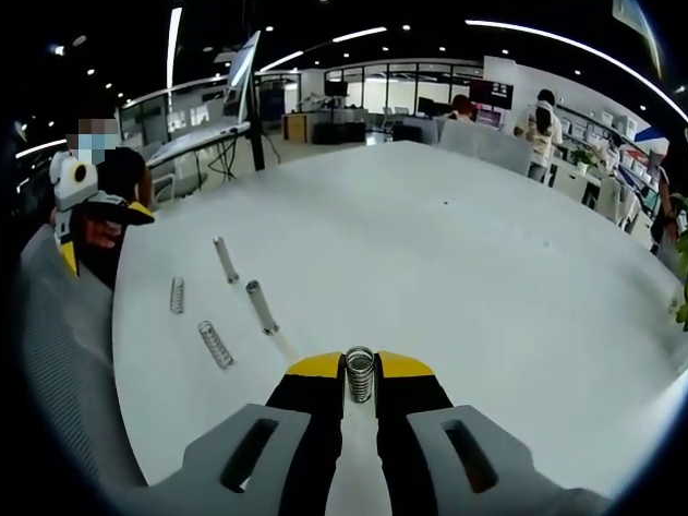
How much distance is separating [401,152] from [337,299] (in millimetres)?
756

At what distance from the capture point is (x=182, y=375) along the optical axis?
5.91 inches

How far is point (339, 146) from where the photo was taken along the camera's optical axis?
4.069 m

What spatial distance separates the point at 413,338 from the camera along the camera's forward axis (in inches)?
7.42

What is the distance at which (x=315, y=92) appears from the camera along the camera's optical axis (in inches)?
184.59

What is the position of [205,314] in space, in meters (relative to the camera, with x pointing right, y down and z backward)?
(-0.147, 0.060, -0.209)

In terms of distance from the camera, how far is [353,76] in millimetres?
4445

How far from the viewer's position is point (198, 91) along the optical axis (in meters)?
3.457

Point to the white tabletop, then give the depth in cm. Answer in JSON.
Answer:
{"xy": [461, 247], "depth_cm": 29.9}

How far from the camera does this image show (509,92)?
6.612ft

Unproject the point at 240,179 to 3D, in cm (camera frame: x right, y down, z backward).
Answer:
(-29.0, -21.7, -57.3)

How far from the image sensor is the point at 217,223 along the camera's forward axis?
14.61 inches

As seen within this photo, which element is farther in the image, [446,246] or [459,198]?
[459,198]

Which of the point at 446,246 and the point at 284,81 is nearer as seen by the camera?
the point at 446,246

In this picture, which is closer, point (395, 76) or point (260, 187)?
point (260, 187)

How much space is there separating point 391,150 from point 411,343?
0.819 m

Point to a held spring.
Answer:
[361, 380]

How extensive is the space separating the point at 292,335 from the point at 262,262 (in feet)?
0.393

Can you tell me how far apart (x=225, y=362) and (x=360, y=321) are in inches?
5.08
